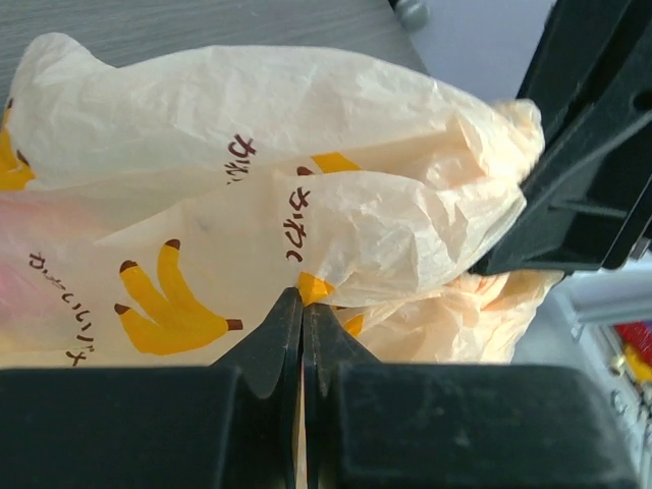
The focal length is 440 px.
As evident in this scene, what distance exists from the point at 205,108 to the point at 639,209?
0.171 metres

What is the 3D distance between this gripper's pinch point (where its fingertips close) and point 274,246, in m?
0.020

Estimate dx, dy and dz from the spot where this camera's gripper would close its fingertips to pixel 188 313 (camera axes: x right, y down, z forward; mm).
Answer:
(-48, 10, 33)

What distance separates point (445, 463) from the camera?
0.100ft

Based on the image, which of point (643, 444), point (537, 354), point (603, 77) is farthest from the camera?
point (643, 444)

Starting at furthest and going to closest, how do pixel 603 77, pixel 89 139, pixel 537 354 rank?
1. pixel 537 354
2. pixel 89 139
3. pixel 603 77

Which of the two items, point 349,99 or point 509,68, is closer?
point 349,99

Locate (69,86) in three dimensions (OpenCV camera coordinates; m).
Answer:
(-0.116, -0.072, 0.193)

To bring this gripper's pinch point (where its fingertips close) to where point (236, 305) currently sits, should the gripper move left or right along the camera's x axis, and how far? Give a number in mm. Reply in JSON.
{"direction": "left", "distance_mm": 25}

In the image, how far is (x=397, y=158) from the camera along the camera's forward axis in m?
0.146

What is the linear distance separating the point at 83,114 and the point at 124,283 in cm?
7.7

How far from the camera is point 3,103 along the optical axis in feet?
0.957

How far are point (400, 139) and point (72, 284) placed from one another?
167 millimetres

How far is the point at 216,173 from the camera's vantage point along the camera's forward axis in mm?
171

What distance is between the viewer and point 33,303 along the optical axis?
0.217 m

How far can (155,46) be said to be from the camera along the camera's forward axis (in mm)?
383

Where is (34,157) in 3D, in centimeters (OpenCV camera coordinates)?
(-13.6, -4.1, 19.9)

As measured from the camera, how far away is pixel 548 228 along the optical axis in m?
0.160

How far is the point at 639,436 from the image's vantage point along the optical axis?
770mm

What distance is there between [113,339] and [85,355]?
0.024 metres

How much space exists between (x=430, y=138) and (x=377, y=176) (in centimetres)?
2.4

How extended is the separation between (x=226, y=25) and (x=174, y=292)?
359 millimetres

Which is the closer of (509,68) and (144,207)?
(144,207)

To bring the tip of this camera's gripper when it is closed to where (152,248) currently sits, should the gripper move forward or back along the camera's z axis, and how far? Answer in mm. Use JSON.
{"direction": "forward", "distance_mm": 36}

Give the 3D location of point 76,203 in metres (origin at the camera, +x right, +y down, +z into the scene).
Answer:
(-0.118, -0.020, 0.203)

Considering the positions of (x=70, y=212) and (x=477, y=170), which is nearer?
(x=477, y=170)

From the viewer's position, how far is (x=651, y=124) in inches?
6.28
